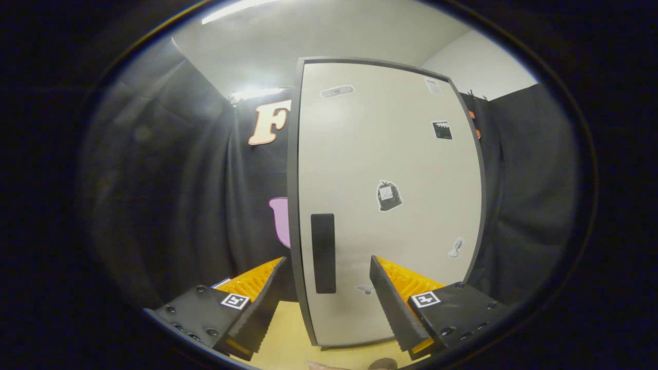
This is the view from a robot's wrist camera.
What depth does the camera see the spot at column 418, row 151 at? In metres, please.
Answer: It's about 0.239 metres away.
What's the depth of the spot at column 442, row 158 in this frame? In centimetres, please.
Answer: Maybe 23.8 centimetres.
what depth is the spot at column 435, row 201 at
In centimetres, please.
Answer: Roughly 23.6 centimetres.
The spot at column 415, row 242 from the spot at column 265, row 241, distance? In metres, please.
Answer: Straight line: 0.731 metres.
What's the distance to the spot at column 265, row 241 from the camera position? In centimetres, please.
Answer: I'd estimate 76.1 centimetres.
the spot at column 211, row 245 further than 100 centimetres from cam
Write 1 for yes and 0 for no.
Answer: 0
